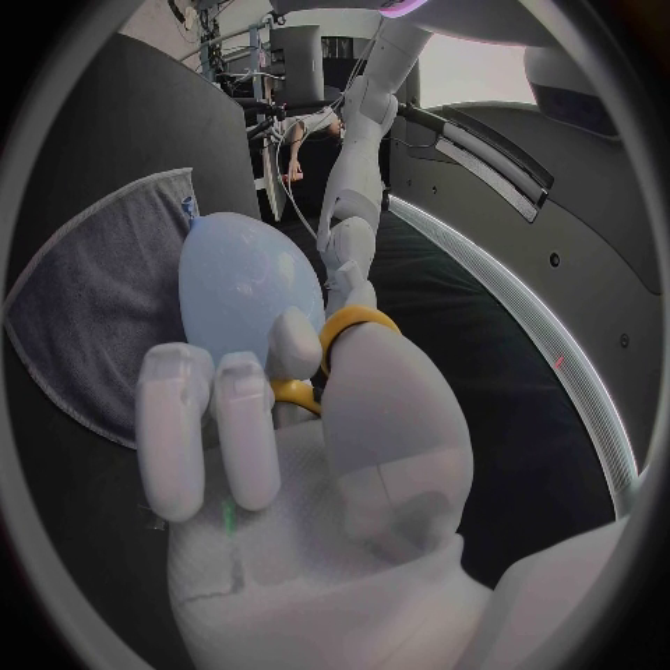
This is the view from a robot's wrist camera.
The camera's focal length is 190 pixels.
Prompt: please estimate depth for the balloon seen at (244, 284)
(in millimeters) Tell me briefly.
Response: Approximately 156mm.

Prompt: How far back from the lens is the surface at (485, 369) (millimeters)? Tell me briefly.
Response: Around 881mm.

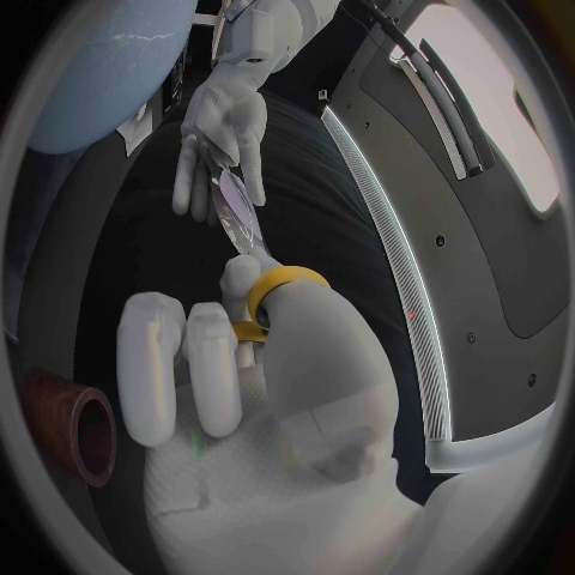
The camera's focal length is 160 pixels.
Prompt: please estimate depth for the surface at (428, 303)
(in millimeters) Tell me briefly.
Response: Approximately 1006mm.

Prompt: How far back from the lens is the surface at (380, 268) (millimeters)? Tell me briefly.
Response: Around 1253mm.

